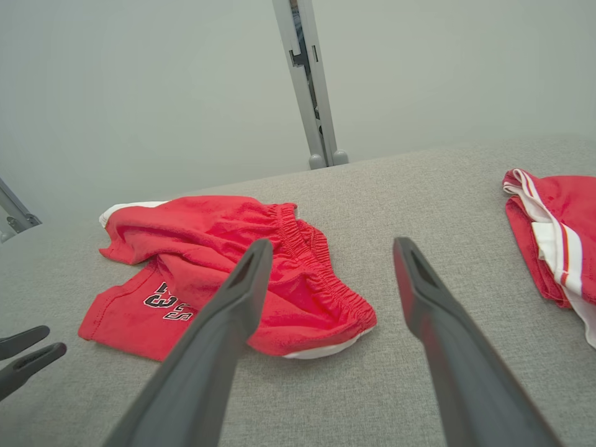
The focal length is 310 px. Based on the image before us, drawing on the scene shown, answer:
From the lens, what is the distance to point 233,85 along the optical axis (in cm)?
77.6

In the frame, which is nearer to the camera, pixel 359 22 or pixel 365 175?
pixel 365 175

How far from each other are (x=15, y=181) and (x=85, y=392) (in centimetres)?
105.4

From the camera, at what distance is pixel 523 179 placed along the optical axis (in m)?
0.294

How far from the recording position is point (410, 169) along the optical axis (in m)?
0.430

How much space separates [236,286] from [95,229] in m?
0.525

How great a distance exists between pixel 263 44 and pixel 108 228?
21.15 inches

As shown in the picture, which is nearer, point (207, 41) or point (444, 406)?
point (444, 406)

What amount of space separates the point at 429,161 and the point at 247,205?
0.936ft

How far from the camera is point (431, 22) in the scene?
64.5 cm

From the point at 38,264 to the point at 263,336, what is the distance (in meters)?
0.439

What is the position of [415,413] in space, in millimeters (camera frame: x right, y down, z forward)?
(77, 125, 194)

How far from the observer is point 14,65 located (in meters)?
0.779

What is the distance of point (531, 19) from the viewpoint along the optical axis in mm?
608

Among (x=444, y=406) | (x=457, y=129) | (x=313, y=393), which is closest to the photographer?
(x=444, y=406)

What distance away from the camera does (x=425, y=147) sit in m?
0.812

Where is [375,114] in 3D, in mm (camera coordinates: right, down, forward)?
(202, -284, 781)

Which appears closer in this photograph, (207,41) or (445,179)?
(445,179)

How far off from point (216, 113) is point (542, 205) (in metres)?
0.761

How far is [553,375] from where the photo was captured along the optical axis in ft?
0.611

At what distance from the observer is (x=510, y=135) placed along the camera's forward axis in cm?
75.9

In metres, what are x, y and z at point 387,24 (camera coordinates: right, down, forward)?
(0.201, -0.446, 0.660)

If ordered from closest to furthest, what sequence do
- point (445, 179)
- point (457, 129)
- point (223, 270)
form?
point (223, 270) → point (445, 179) → point (457, 129)
